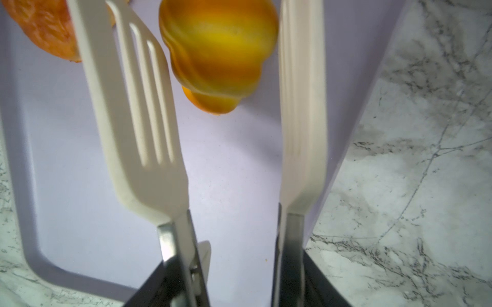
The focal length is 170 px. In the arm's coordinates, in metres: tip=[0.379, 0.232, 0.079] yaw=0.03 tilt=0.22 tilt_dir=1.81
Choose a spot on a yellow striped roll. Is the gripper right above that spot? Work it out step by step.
Yellow striped roll: pixel (218, 53)
Where the gripper would land: (240, 189)
Error right in the image ≈ -0.009 m
Error up in the image ≈ 0.093 m
Image right, in the arm's axes = (cos(yaw), sin(yaw)) = (cos(0.03), sin(0.03)) = (1.000, 0.030)
Image up, in the arm's axes = (-sin(yaw), cos(yaw)) = (-0.030, 1.000)
Move = error right × image right + error up × image up = -0.009 × (1.000, 0.030) + 0.093 × (-0.030, 1.000) = (-0.012, 0.093) m
Goal = tip + move = (0.379, 0.232) + (-0.012, 0.093) = (0.367, 0.325) m
Distance to move = √((-0.012)² + 0.093²) = 0.094 m
Lined up (within 0.02 m)? 0.094 ≥ 0.02, so no
